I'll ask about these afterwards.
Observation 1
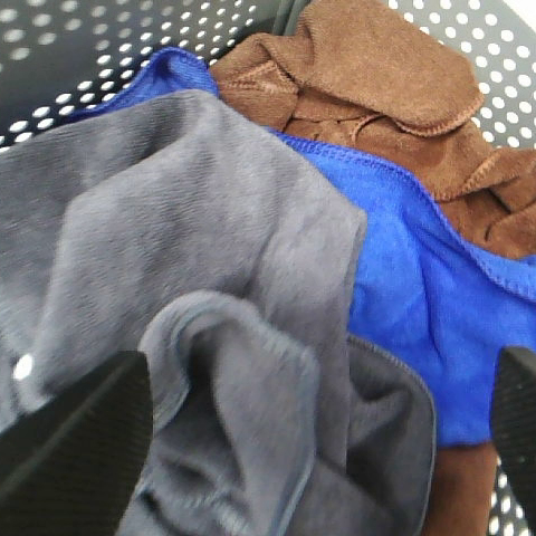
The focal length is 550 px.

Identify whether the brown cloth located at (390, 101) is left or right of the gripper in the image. right
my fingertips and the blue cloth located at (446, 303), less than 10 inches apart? yep
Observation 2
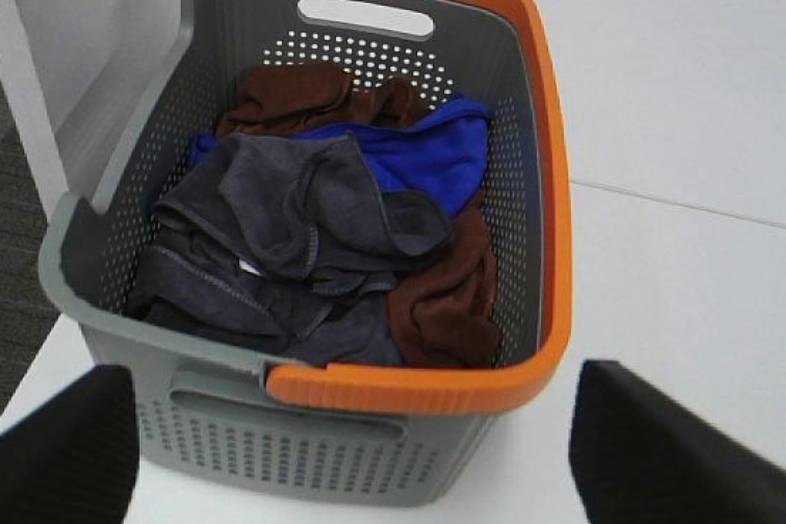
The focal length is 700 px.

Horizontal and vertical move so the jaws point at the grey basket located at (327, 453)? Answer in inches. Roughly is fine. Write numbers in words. left by zero inches and down by seven inches
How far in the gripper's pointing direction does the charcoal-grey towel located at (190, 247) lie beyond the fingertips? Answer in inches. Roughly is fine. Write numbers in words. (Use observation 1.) four inches
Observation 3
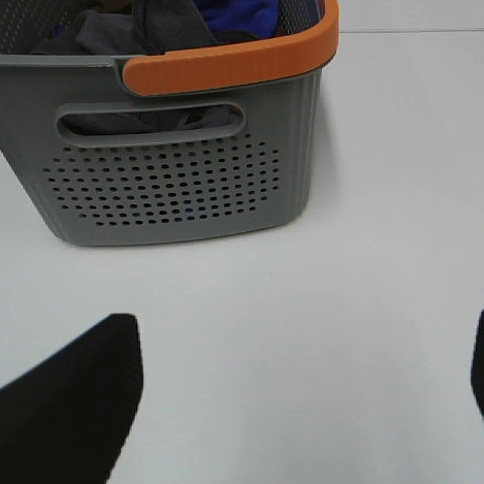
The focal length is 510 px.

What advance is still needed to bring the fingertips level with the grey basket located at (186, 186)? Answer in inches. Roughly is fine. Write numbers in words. eleven inches
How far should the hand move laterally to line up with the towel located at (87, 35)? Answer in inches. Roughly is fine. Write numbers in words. left by eight inches
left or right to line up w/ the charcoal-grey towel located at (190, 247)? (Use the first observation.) left
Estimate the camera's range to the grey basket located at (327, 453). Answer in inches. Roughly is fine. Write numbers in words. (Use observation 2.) fifteen inches
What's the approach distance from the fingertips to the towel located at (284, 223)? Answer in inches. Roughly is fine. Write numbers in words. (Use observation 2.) fifteen inches
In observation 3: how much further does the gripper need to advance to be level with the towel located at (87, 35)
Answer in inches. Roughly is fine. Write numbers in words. sixteen inches
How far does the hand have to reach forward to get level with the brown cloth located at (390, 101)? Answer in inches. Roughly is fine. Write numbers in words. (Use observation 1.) seven inches
